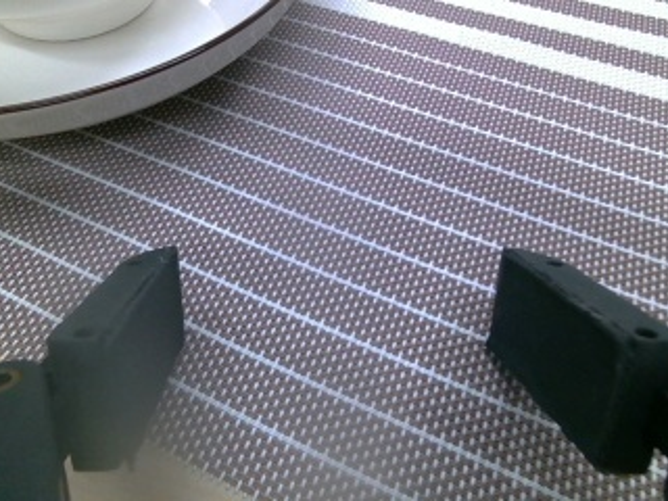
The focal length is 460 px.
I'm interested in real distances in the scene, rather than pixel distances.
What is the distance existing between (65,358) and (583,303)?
0.242ft

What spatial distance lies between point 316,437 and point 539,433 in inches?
1.86

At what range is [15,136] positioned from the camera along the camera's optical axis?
0.333ft

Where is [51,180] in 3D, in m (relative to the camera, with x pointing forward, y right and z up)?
(0.122, -0.081, 0.020)

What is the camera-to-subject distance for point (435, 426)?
9.8 cm

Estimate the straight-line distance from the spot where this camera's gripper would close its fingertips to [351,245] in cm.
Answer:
1.1

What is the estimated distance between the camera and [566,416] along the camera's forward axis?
7.6 cm

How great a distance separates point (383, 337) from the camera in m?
0.107

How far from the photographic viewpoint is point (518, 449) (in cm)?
9.7

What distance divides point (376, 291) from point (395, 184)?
0.034 m

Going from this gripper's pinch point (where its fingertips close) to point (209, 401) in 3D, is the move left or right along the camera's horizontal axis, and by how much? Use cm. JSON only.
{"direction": "left", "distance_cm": 2.7}

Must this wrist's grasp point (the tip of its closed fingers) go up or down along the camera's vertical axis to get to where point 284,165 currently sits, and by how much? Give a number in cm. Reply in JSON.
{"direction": "up", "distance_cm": 3.1}

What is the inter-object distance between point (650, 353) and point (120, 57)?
0.155 m

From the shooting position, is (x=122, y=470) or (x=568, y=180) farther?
(x=568, y=180)

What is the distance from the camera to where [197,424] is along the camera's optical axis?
0.310ft

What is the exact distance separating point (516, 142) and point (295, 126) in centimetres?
6.6

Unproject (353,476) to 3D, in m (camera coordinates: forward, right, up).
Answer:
(0.092, 0.004, -0.046)

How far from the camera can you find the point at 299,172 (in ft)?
0.424

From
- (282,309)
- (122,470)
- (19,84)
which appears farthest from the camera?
(19,84)

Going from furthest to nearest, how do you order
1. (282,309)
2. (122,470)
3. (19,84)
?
1. (19,84)
2. (282,309)
3. (122,470)

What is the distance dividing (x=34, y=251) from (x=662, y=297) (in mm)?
159

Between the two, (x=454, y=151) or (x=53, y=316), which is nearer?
(x=53, y=316)

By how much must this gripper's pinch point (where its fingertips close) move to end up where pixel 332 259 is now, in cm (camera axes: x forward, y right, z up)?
(0.4, 0.0, 0.4)

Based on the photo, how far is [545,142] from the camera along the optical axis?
14.1 centimetres

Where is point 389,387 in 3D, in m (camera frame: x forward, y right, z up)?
(0.102, 0.012, -0.030)

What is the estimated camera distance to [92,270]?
11.0 cm

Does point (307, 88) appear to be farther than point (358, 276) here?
Yes
